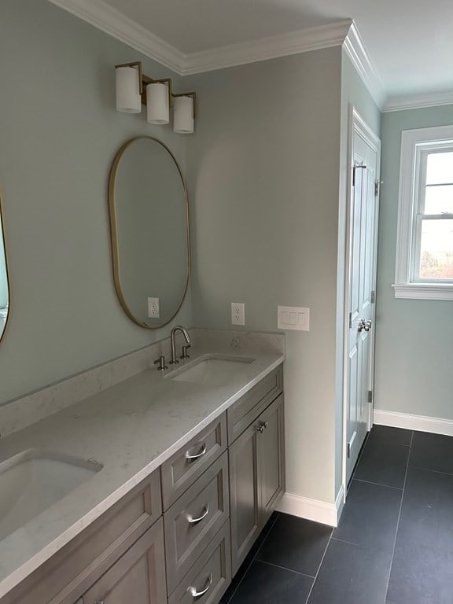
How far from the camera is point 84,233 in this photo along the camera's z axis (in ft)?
5.91

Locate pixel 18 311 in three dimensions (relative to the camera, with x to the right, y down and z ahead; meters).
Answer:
(-0.71, 0.03, 1.54)

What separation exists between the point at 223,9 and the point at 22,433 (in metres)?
1.79

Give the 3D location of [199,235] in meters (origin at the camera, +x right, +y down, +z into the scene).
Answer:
(-0.15, -0.37, 2.50)

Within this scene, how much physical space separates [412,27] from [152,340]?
1879 millimetres

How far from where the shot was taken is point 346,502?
257 cm

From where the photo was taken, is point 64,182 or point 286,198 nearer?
point 64,182

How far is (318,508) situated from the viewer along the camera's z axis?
7.92 feet

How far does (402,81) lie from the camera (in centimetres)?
276

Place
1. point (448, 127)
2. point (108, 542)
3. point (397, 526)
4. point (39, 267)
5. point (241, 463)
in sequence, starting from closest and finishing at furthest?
1. point (108, 542)
2. point (39, 267)
3. point (241, 463)
4. point (397, 526)
5. point (448, 127)

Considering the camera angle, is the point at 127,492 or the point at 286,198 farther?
the point at 286,198

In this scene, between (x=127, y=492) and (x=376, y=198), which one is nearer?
(x=127, y=492)

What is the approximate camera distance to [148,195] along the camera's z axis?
215 cm

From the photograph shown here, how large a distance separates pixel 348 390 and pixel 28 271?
6.18ft

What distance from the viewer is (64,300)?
1718mm

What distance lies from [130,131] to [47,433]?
52.6 inches

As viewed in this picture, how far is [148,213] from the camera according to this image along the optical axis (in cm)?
216

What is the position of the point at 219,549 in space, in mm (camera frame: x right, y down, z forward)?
(-26, 975, 1775)

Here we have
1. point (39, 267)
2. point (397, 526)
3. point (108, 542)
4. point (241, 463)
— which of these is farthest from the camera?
point (397, 526)

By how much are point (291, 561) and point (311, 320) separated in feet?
3.78

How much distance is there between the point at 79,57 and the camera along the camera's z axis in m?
1.73

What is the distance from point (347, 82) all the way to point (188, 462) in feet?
6.17

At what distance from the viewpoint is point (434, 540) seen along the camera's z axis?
2.25m
